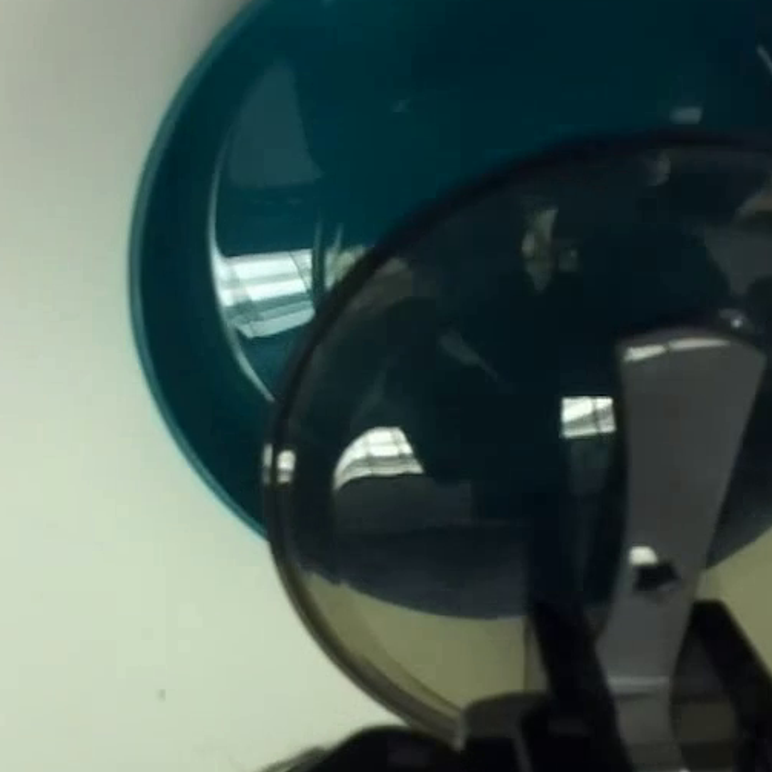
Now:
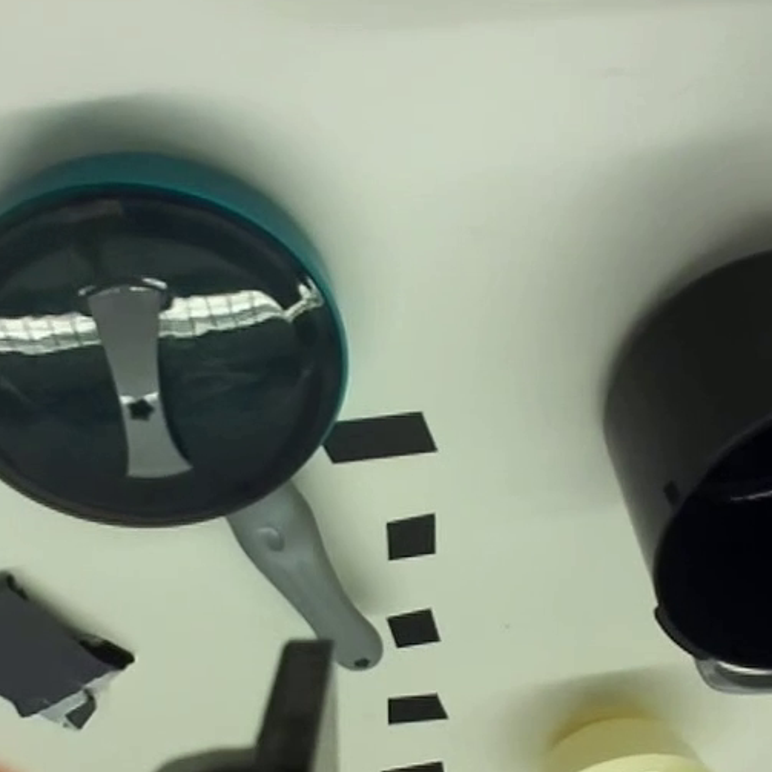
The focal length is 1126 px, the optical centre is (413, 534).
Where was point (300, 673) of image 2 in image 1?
on the gripper
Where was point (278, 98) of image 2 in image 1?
out of view
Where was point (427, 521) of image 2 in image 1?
out of view
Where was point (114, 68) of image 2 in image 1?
out of view
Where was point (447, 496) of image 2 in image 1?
out of view
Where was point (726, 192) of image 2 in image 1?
out of view
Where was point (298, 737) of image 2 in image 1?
on the gripper
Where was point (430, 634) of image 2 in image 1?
out of view
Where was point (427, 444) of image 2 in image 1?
out of view
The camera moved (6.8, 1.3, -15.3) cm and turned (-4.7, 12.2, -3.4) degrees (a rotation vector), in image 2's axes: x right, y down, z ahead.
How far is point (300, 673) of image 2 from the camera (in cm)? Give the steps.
In image 1: it moves with the camera, so can't triangulate
Depth ~ 14.4 cm
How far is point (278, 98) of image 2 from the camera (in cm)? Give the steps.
In image 1: out of view, so can't triangulate
Depth ~ 30.2 cm
